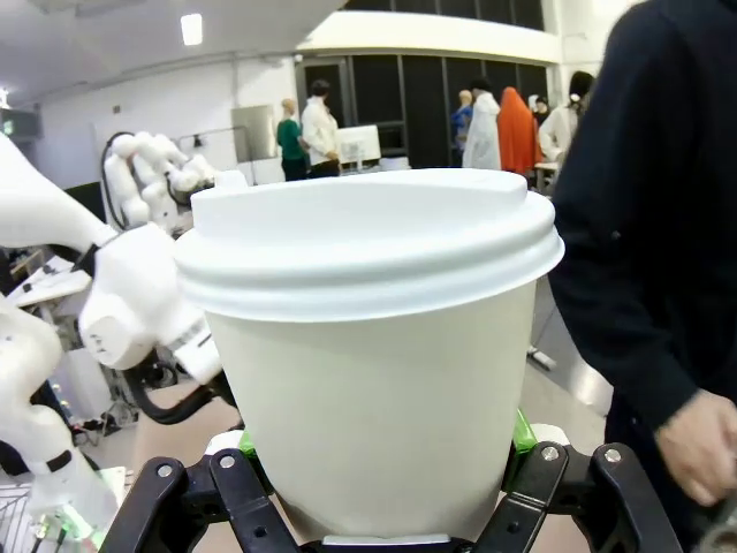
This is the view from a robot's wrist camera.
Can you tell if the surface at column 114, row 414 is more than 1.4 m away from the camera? yes
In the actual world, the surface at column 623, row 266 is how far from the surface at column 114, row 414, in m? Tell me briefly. 2.52 m or so.
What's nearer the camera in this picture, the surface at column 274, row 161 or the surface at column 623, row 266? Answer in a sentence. The surface at column 623, row 266 is closer to the camera.
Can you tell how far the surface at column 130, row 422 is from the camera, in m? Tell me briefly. Depth: 2.06 m.
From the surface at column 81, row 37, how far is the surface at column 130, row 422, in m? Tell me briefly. Approximately 3.21 m.
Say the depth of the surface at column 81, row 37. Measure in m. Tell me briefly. Estimated at 2.57 m.
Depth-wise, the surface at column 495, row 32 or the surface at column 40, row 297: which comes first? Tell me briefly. The surface at column 40, row 297, it seems.
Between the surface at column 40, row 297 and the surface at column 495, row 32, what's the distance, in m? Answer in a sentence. I'd say 7.28 m.
